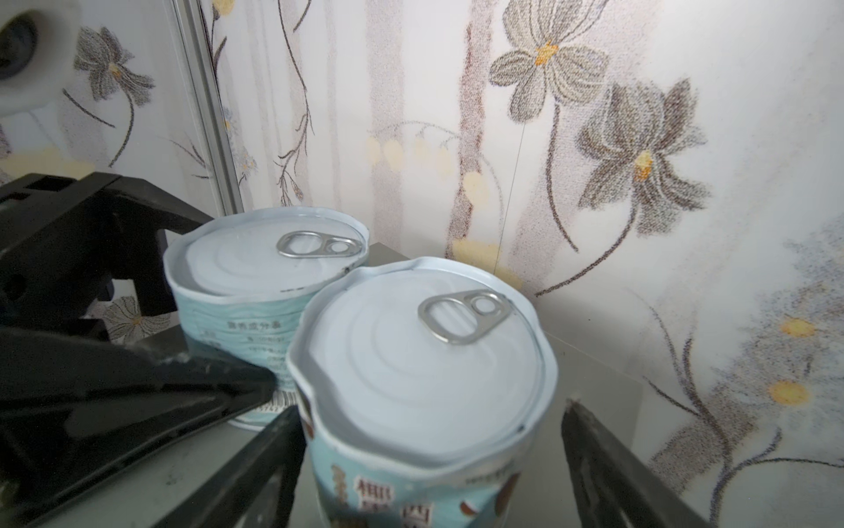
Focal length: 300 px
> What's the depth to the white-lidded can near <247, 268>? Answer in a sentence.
In this image, the depth of the white-lidded can near <247, 268> is roughly 11.0 cm.
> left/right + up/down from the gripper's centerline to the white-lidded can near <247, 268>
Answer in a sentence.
Lining the jaws up with the white-lidded can near <247, 268> requires a translation of 6.7 cm left and 3.3 cm up.
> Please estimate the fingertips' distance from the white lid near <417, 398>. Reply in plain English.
Straight-line range from the fingertips to the white lid near <417, 398>: 2.9 cm.
